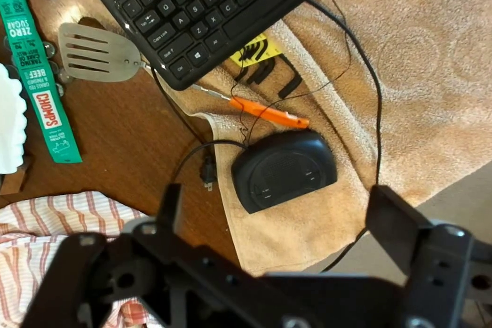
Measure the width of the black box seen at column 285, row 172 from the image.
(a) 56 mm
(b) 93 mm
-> b
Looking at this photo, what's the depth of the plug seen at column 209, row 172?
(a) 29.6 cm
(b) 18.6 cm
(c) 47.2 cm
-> c
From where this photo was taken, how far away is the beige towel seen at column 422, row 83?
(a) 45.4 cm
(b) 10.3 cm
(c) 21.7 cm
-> a
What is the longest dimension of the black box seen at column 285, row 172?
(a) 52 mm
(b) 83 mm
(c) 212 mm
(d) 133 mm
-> d
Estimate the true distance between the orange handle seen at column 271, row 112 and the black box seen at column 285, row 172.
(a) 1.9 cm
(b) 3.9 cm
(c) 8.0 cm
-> c
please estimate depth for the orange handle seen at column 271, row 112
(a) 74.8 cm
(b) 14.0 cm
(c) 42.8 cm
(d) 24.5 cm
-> c
